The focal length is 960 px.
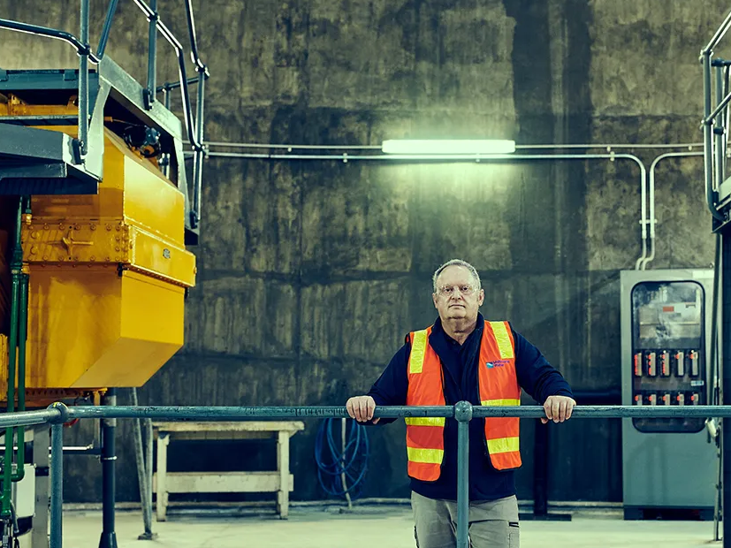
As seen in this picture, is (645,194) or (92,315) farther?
(645,194)

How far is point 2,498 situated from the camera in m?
5.73

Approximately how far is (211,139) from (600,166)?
14.8ft

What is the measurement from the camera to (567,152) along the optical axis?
1100 cm

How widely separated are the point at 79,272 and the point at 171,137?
191 cm

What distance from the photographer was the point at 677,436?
971cm

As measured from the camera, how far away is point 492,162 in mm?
10998

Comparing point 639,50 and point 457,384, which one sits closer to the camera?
point 457,384

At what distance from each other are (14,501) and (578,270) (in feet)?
22.0

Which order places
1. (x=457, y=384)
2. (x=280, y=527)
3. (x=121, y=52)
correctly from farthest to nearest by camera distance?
(x=121, y=52)
(x=280, y=527)
(x=457, y=384)

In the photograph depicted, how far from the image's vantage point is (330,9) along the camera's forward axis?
11.4 metres

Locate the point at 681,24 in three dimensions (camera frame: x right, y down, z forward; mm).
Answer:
(3666, -2906, 11008)

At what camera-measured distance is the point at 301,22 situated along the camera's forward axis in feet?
37.4

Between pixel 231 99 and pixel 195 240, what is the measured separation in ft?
11.2

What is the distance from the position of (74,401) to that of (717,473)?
20.3ft

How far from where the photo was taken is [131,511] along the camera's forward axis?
10.9m

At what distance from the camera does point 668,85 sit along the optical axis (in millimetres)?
10991

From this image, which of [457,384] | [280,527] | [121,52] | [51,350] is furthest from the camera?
[121,52]

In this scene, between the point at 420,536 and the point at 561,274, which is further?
the point at 561,274

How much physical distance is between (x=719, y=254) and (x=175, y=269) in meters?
4.24

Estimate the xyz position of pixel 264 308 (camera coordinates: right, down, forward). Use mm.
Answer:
(-1147, 404, 11178)

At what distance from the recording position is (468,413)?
12.6 ft

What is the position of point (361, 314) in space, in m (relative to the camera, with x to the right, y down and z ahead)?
(-0.04, 0.46, 11.09)
